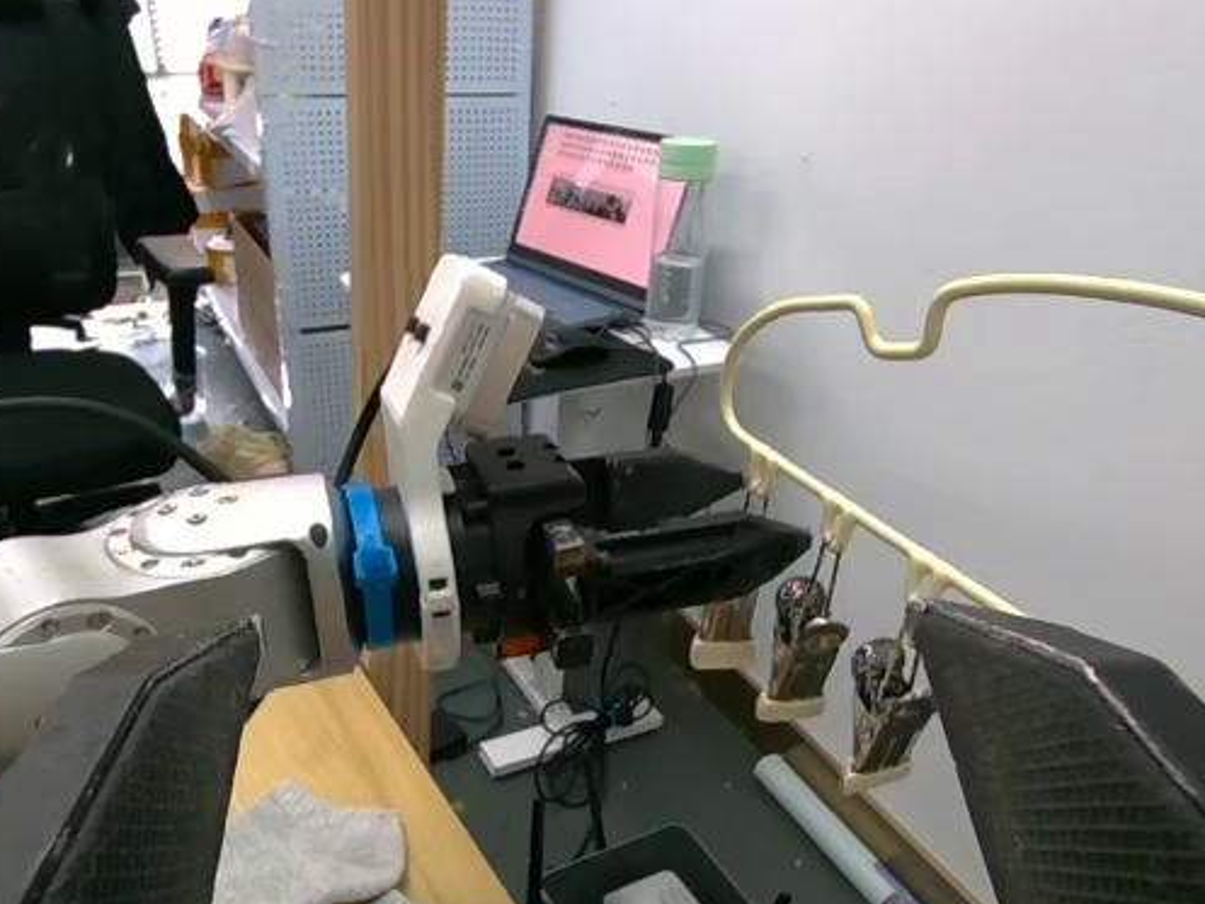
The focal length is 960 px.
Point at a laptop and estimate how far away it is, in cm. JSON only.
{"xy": [590, 214], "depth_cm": 145.6}
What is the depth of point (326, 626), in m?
0.277
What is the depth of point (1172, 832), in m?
0.067
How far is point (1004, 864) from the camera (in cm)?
8.9
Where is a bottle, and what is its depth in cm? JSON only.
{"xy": [687, 163], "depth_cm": 125.0}
